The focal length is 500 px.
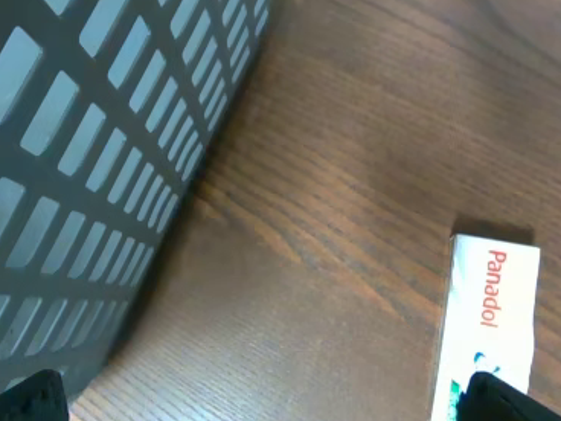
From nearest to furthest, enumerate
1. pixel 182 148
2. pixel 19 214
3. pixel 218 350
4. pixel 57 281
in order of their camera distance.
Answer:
pixel 19 214
pixel 57 281
pixel 182 148
pixel 218 350

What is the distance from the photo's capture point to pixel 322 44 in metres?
0.382

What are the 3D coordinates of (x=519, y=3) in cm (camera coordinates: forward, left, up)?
(37.6, -17.6, 15.3)

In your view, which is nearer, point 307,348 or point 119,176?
point 119,176

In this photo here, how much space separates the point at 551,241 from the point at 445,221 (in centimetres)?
6.8

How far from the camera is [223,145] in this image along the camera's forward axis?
1.211 feet

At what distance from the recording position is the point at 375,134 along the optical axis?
361mm

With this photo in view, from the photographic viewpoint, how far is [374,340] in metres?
0.327

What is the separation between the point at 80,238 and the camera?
0.224 m

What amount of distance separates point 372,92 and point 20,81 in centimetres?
27.0

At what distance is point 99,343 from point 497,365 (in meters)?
0.247

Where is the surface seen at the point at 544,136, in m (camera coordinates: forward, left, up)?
(0.350, -0.182, 0.051)

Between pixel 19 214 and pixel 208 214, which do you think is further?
pixel 208 214

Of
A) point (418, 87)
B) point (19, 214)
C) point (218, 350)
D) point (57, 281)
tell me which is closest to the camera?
point (19, 214)

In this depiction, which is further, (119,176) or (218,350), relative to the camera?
(218,350)

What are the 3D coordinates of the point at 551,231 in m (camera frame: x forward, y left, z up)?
(0.334, -0.179, -0.014)

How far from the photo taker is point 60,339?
9.92 inches

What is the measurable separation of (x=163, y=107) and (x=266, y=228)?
5.04 inches

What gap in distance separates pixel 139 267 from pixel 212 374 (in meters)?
0.087

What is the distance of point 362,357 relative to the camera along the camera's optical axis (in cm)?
32.5

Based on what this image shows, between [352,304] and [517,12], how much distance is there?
24.7cm

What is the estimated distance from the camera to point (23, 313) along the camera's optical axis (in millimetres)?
205

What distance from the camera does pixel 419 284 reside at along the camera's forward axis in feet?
1.093
